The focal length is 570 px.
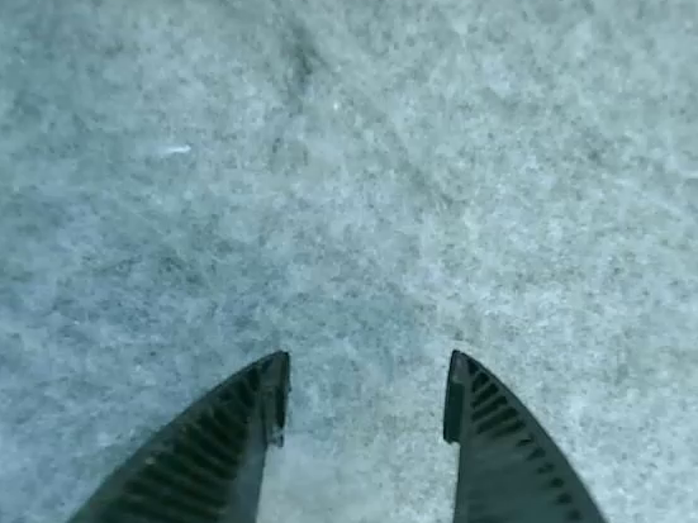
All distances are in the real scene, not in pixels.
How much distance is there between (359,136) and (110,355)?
0.076m

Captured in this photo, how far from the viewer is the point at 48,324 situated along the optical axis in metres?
0.124

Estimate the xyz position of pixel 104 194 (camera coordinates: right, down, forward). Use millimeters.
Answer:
(-55, -15, 129)

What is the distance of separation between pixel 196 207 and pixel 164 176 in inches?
0.40

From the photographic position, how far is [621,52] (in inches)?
5.91

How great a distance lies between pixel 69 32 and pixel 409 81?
0.263ft

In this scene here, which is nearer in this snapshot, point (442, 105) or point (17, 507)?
point (17, 507)

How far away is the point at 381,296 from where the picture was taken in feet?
0.444

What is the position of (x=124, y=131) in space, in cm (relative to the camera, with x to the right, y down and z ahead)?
(-5.1, -3.0, 13.1)

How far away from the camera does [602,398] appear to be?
14.1 cm

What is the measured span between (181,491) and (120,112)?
87 millimetres

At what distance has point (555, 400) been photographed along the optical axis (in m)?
0.140

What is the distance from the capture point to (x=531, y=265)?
142 millimetres

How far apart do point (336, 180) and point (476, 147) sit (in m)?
0.036

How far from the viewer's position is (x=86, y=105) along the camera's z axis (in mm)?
130

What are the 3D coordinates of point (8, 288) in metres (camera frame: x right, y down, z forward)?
(-0.074, 0.006, 0.124)

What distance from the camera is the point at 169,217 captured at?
0.427ft

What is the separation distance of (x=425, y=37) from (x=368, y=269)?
0.060 m

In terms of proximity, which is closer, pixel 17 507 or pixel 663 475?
pixel 17 507

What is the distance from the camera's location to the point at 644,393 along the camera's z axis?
0.143 metres
